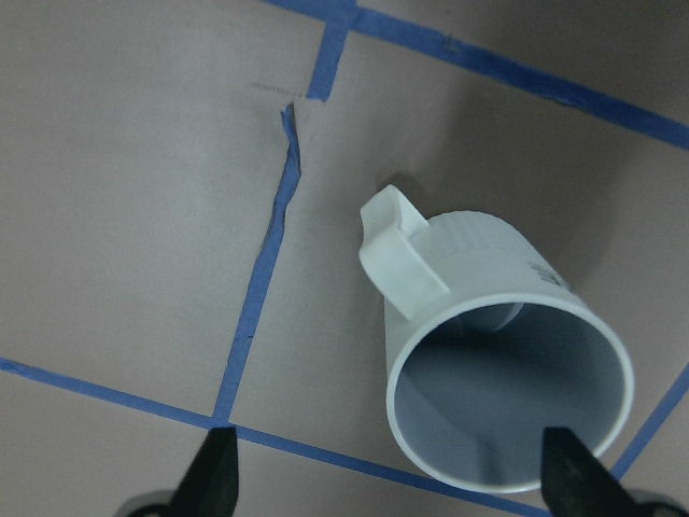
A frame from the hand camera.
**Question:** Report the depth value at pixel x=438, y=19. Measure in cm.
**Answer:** 18.2

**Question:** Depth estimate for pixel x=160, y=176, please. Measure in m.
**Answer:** 0.211

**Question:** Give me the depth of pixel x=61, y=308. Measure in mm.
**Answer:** 243

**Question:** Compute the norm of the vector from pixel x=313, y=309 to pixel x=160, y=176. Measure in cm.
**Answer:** 9.1

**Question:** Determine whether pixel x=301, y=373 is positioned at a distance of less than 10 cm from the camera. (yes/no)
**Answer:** no

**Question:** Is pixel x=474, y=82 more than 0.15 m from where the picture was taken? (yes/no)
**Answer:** yes

